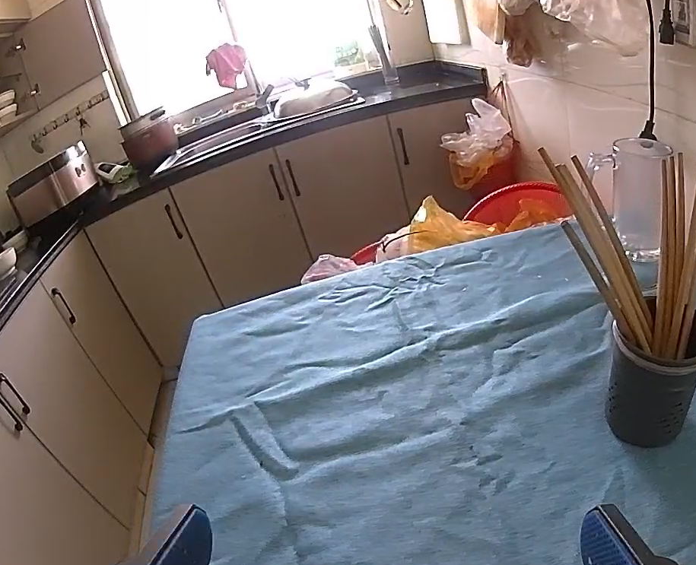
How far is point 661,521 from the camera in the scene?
0.249 meters

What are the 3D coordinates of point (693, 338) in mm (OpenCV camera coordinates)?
(269, 31, 293)

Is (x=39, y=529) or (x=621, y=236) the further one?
(x=39, y=529)

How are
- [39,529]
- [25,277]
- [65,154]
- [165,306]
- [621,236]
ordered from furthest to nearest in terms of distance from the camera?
[165,306]
[65,154]
[25,277]
[39,529]
[621,236]

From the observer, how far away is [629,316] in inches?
11.62

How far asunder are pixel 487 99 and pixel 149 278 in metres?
1.297

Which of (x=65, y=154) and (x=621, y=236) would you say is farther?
(x=65, y=154)

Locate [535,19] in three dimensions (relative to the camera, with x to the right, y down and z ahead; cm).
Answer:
(40.8, -64.5, 91.6)

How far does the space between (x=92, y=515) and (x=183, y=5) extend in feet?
6.313

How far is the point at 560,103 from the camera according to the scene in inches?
38.61

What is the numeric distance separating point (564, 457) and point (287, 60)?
6.349 feet

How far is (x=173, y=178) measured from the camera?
1441mm

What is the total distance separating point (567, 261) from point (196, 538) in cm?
57.1

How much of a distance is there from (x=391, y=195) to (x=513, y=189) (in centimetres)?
58.8

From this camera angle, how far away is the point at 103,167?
1.774 m

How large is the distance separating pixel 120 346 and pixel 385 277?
4.100 ft

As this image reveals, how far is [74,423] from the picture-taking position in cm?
109.4

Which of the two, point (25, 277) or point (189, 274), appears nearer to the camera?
point (25, 277)

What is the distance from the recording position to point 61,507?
2.937 ft

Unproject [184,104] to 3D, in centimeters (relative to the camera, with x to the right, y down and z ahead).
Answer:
(-72.8, -81.4, 189.7)

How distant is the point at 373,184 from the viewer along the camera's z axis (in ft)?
5.043

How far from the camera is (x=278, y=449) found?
41.2 centimetres

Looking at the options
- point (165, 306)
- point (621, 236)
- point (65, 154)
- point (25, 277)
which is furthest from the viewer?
point (165, 306)
